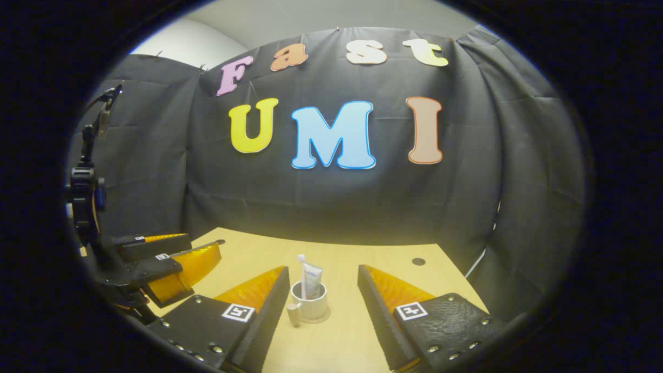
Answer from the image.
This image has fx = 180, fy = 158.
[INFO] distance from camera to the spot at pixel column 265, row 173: 76.7 centimetres
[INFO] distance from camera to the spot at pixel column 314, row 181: 71.8 centimetres
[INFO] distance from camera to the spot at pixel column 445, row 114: 54.3 centimetres
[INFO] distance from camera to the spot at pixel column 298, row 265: 53.8 centimetres
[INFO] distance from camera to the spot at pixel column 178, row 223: 73.0 centimetres
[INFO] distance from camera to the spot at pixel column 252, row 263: 51.7 centimetres
